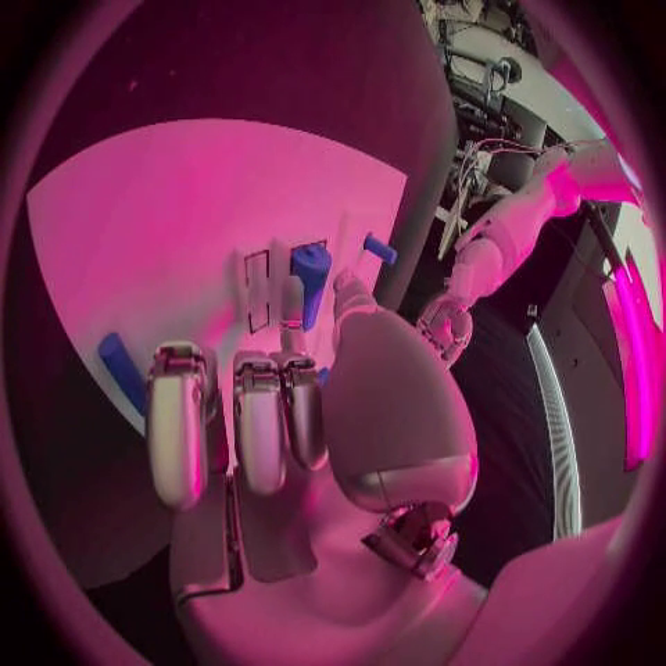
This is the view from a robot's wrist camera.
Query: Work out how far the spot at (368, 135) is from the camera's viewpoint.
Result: 0.151 metres
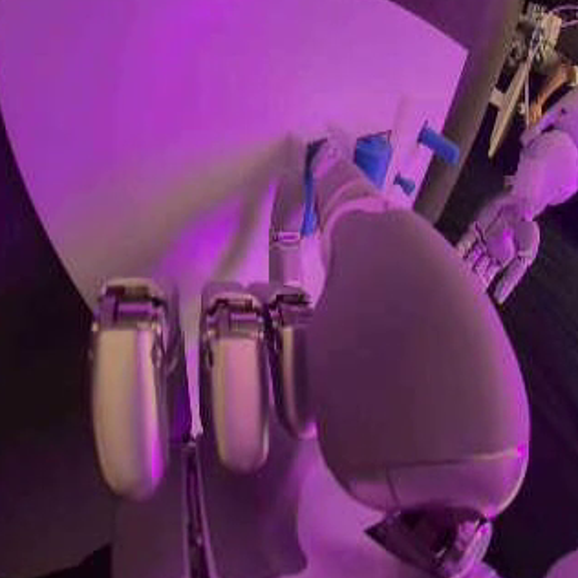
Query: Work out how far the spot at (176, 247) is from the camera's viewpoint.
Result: 0.112 metres
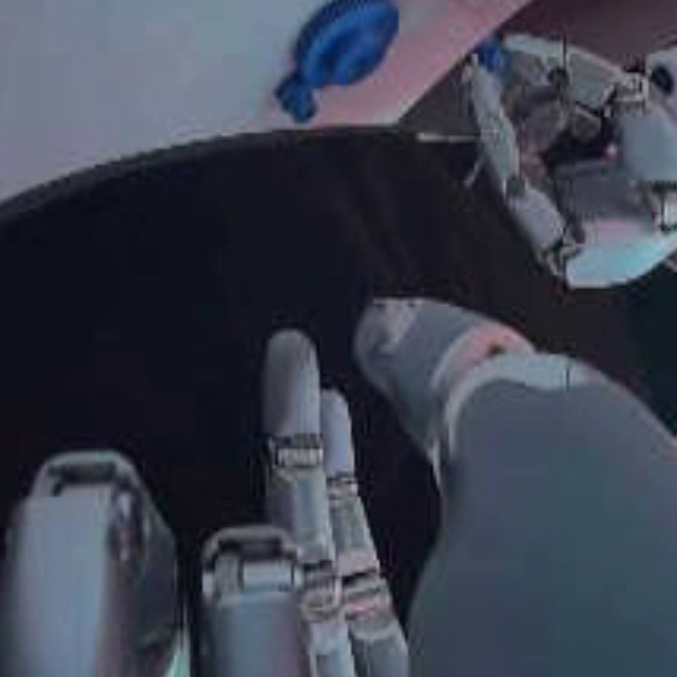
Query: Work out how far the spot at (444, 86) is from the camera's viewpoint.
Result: 0.391 metres
